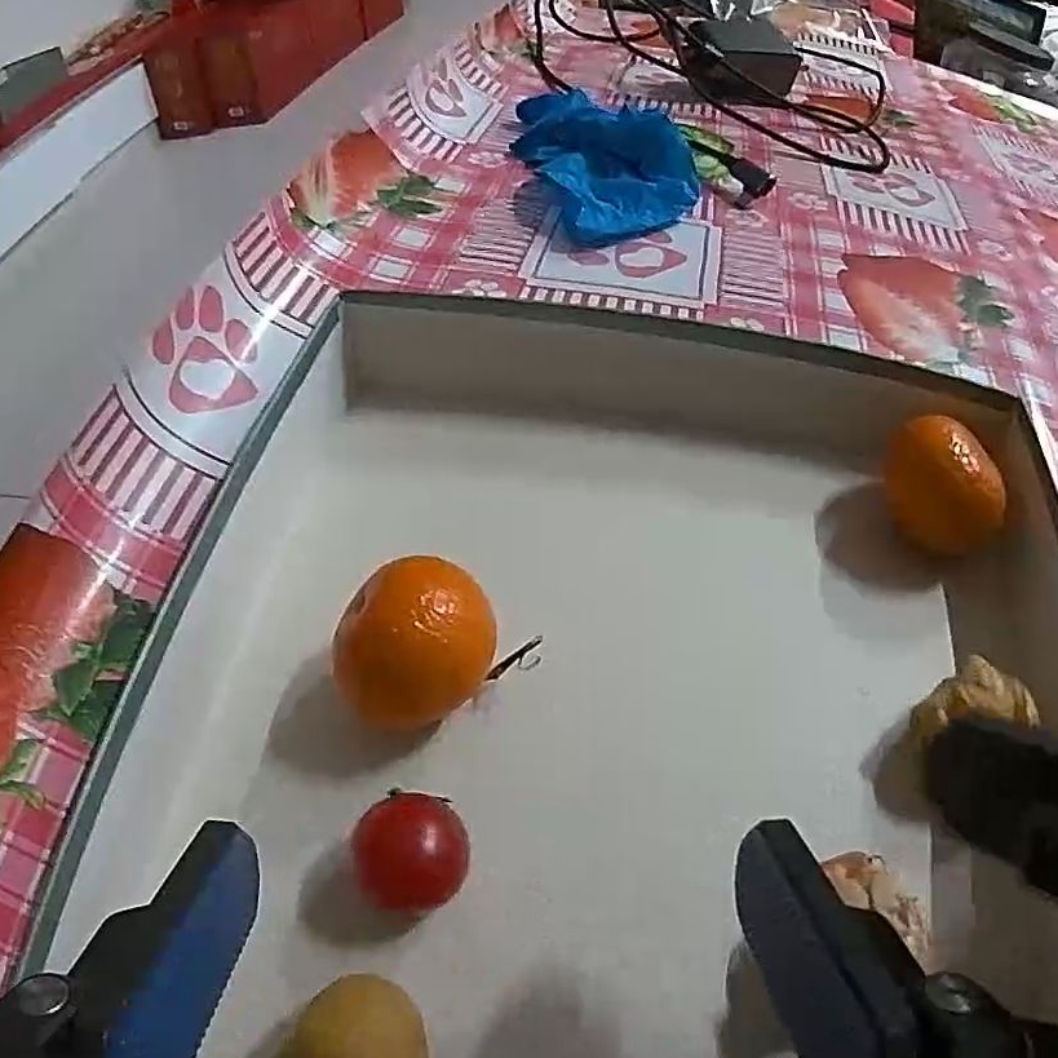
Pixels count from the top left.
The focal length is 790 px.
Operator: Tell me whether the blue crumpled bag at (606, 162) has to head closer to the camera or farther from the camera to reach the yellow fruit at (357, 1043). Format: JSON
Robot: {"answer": "closer"}
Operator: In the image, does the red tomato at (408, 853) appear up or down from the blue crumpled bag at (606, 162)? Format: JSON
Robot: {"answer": "down"}
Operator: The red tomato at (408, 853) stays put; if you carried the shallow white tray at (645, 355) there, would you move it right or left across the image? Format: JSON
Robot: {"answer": "left"}
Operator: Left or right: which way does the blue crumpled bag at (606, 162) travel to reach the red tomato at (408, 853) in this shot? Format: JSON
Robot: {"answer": "left"}
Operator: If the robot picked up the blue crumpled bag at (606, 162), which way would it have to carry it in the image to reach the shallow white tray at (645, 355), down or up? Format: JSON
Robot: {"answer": "down"}
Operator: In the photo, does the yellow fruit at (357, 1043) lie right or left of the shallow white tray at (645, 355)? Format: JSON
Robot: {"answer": "left"}
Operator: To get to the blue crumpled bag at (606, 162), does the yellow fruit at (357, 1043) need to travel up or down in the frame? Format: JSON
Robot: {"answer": "up"}
